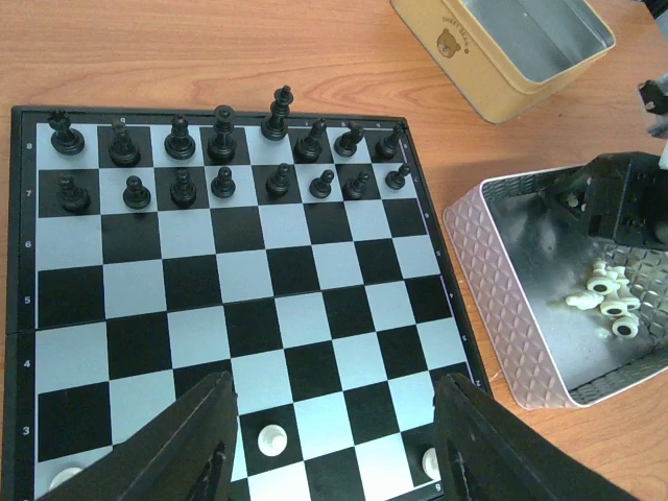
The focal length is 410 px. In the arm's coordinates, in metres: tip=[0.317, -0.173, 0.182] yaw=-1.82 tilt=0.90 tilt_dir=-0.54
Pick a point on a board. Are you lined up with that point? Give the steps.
Board: at (328, 305)
Spot straight below the gripper: (246, 418)
Offset right in the picture ≈ 0.046 m
Offset up in the picture ≈ 0.070 m
Picture right, in the arm's axes = (cos(yaw), sin(yaw)) = (cos(-1.82), sin(-1.82)) = (-0.247, -0.969)
Picture up, in the arm's axes = (-sin(yaw), cos(yaw)) = (0.969, -0.247)
Move = offset right × picture right + offset up × picture up = 0.046 × (-0.247, -0.969) + 0.070 × (0.969, -0.247) = (0.056, -0.062) m
Goal = tip + move = (0.317, -0.173) + (0.056, -0.062) = (0.373, -0.235) m
Distance to move = √(0.056² + (-0.062)²) = 0.084 m
Lined up (within 0.02 m)? 0.084 ≥ 0.02, so no
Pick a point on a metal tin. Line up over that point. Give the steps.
Metal tin: at (491, 62)
Spot straight below the gripper: (246, 418)
Offset right in the picture ≈ 0.192 m
Offset up in the picture ≈ 0.302 m
Picture right, in the arm's axes = (cos(yaw), sin(yaw)) = (cos(-1.82), sin(-1.82)) = (-0.247, -0.969)
Picture up, in the arm's axes = (-sin(yaw), cos(yaw)) = (0.969, -0.247)
Move = offset right × picture right + offset up × picture up = 0.192 × (-0.247, -0.969) + 0.302 × (0.969, -0.247) = (0.245, -0.261) m
Goal = tip + move = (0.317, -0.173) + (0.245, -0.261) = (0.562, -0.434) m
Distance to move = √(0.245² + (-0.261)²) = 0.358 m
Already lined up (within 0.02 m)? 0.358 ≥ 0.02, so no
